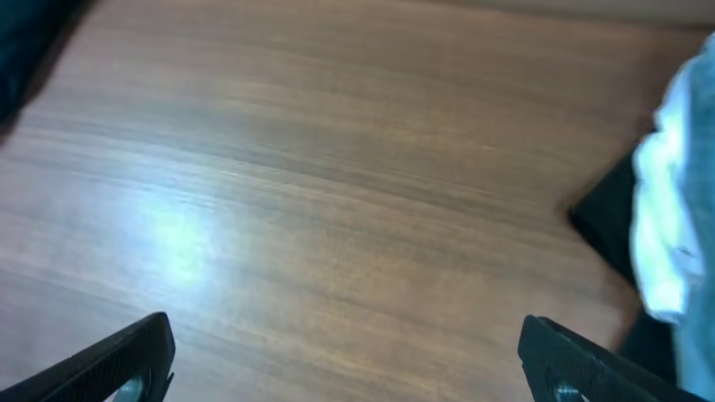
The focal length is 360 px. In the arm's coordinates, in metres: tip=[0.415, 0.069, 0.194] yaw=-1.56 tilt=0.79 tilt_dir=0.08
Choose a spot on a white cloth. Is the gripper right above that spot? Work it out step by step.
White cloth: at (670, 201)
Where the gripper would land: (370, 336)
Error right in the picture ≈ 0.231 m
Error up in the picture ≈ 0.099 m
Picture right, in the arm's axes = (cos(yaw), sin(yaw)) = (cos(-1.56), sin(-1.56)) = (0.011, -1.000)
Picture up, in the arm's axes = (-sin(yaw), cos(yaw)) = (1.000, 0.011)
Move = error right × picture right + error up × picture up = 0.231 × (0.011, -1.000) + 0.099 × (1.000, 0.011) = (0.102, -0.230) m
New position = tip + move = (0.415, 0.069) + (0.102, -0.230) = (0.517, -0.161) m
Length of the move = √(0.102² + (-0.230)²) = 0.252 m
Lined up (within 0.02 m)? 0.252 ≥ 0.02, so no
